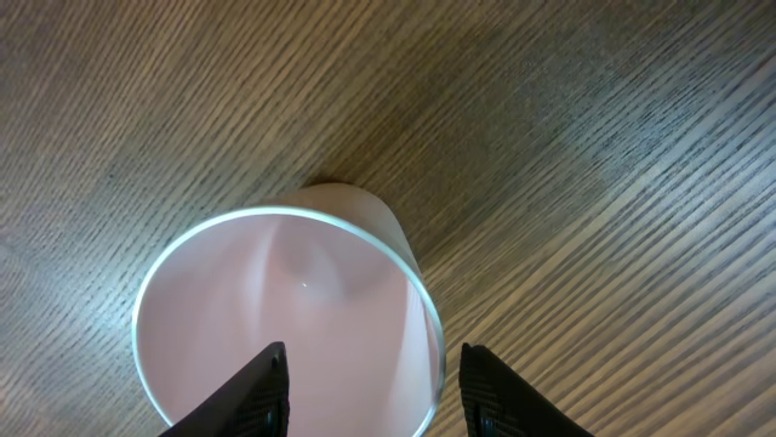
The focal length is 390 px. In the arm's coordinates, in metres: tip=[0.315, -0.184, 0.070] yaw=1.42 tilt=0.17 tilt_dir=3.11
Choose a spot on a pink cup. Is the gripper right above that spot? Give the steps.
Pink cup: pixel (292, 272)
Where the gripper would land: (388, 248)
Gap right in the image ≈ -0.041 m
Gap up in the image ≈ -0.009 m
Image right, in the arm's axes = (cos(yaw), sin(yaw)) = (cos(1.42), sin(1.42)) = (0.150, 0.989)
Image up, in the arm's axes = (-sin(yaw), cos(yaw)) = (-0.989, 0.150)
Move = gap right · image right + gap up · image up = -0.041 · (0.150, 0.989) + (-0.009) · (-0.989, 0.150) = (0.003, -0.042) m
Goal = tip + move = (0.315, -0.184) + (0.003, -0.042) = (0.318, -0.226) m
Distance to move = √(0.003² + (-0.042)²) = 0.042 m
Lined up (within 0.02 m)? 0.042 ≥ 0.02, so no
